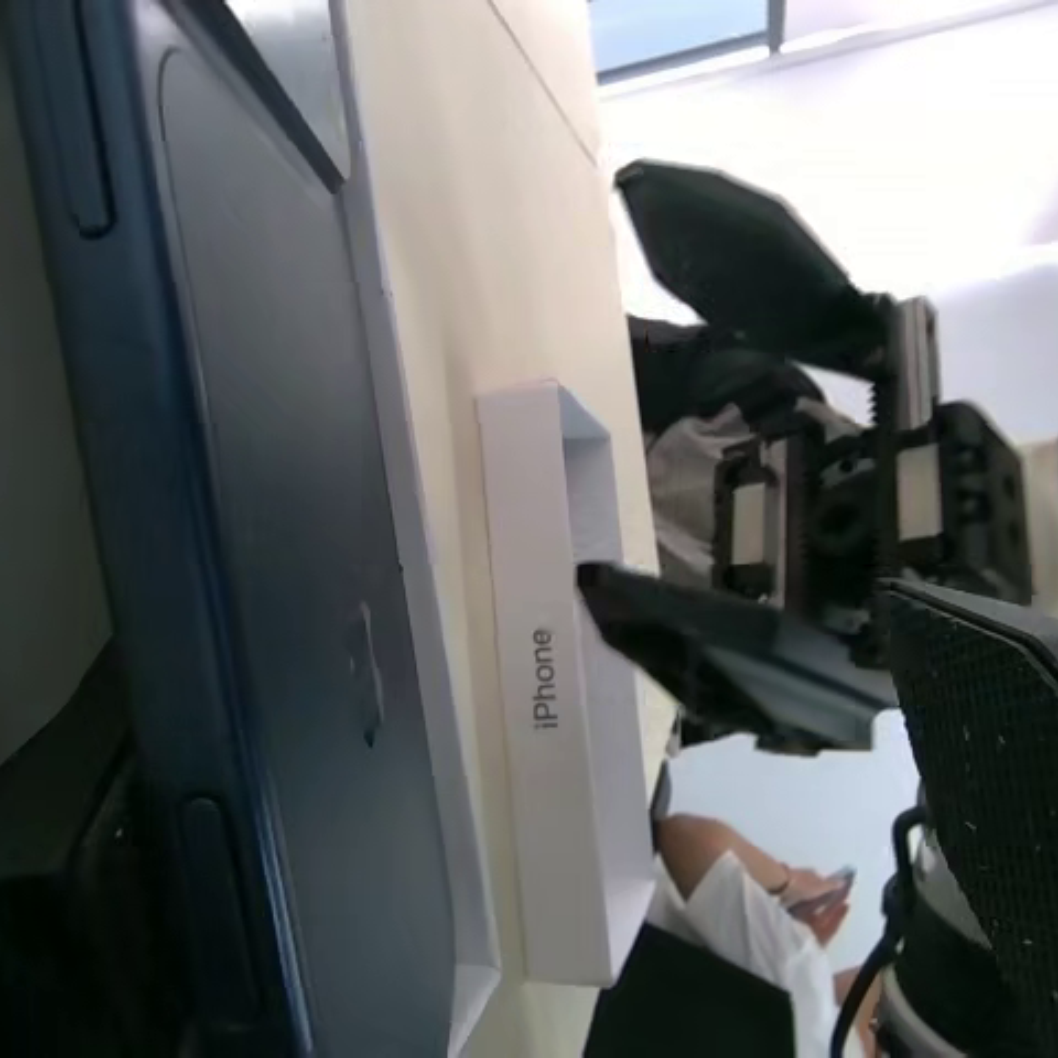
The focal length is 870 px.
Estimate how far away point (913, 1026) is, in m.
0.284
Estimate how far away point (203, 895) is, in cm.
6.3
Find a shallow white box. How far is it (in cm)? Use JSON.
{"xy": [549, 463], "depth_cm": 28.4}
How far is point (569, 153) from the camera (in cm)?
48.2
